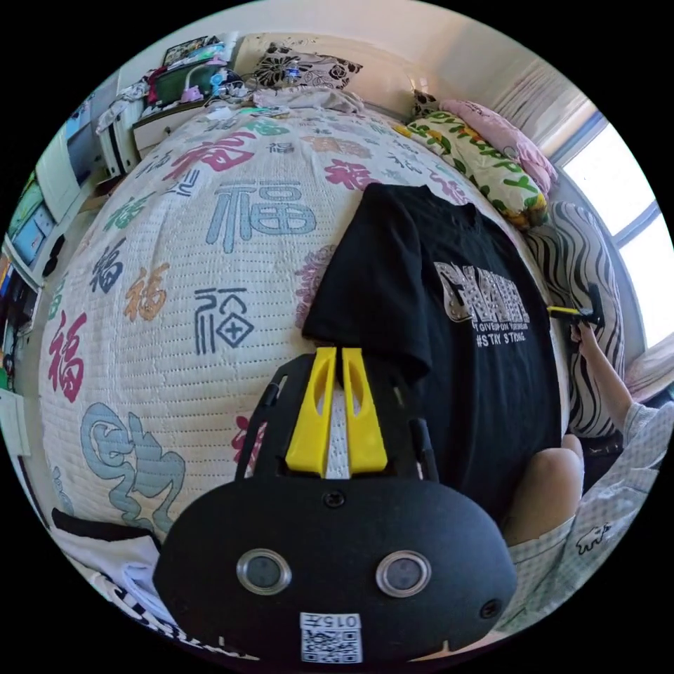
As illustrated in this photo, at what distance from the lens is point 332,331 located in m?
0.178

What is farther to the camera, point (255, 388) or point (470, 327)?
point (470, 327)

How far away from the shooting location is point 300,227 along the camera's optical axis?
214mm

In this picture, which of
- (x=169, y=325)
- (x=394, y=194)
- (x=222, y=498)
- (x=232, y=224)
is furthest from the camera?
(x=394, y=194)

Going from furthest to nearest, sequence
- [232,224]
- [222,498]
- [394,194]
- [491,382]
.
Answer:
[394,194] > [491,382] > [232,224] > [222,498]

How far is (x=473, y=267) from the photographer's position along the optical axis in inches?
11.48

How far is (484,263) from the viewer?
12.30 inches

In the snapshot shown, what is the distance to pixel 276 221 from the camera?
0.207 metres

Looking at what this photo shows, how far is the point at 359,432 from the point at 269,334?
124mm

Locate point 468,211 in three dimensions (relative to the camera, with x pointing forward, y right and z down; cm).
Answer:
(36.5, 31.9, -33.0)

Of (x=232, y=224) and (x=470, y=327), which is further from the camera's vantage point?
(x=470, y=327)

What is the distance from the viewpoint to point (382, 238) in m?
0.230

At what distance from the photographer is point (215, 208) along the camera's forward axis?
184mm

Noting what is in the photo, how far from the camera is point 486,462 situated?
0.198 metres

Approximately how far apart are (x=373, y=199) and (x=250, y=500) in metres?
0.351

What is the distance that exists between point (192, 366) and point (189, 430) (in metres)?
0.055

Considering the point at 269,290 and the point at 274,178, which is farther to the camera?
the point at 274,178

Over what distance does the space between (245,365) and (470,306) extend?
0.306 m

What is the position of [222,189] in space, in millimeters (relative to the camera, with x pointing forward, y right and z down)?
(198, -171, -221)

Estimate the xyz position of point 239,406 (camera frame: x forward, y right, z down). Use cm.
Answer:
(14.2, -8.2, 5.1)

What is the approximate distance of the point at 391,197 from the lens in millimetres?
256

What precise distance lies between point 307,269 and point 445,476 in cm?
27.7

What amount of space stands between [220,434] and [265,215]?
0.244 meters
